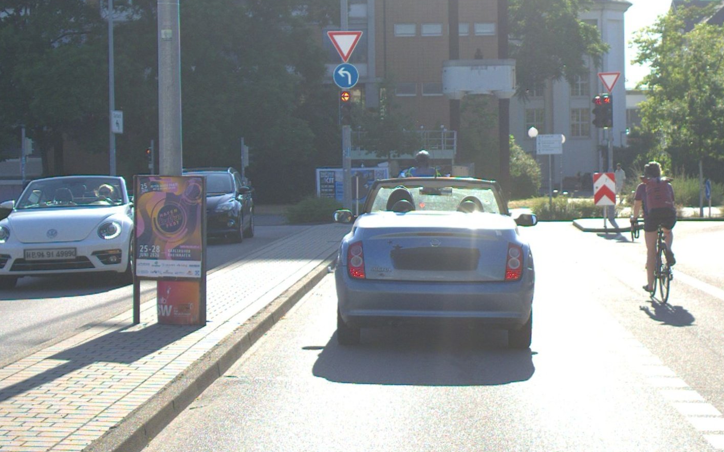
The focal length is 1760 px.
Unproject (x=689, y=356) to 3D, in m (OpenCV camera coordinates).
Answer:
(2.65, 1.05, 14.22)

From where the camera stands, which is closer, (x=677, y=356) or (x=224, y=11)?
(x=677, y=356)

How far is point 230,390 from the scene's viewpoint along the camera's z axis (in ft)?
38.3

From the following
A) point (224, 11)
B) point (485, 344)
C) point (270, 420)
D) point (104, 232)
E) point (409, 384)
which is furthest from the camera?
point (224, 11)

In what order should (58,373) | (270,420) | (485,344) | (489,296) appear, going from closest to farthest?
1. (270,420)
2. (58,373)
3. (489,296)
4. (485,344)

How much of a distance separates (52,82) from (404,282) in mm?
65044

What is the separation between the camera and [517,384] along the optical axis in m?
12.3

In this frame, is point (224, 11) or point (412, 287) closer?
point (412, 287)

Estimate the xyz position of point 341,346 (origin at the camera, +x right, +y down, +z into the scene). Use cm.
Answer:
(-16, 99, 1461)

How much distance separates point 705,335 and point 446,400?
5.32m

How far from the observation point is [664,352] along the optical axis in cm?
1461

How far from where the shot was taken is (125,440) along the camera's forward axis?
8.82 meters

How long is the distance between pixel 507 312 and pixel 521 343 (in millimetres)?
1282

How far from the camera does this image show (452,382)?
12.3 metres

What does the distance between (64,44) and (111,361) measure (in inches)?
2710

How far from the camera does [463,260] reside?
45.9 ft

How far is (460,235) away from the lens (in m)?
14.0

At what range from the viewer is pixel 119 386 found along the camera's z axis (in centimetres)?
1090

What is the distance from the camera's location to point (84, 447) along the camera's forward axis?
8.58 m

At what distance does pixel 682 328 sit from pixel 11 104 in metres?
61.0

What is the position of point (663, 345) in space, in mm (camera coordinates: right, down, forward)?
(2589, 1022, 15145)

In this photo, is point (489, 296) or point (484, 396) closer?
point (484, 396)

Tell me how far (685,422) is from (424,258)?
3.84m
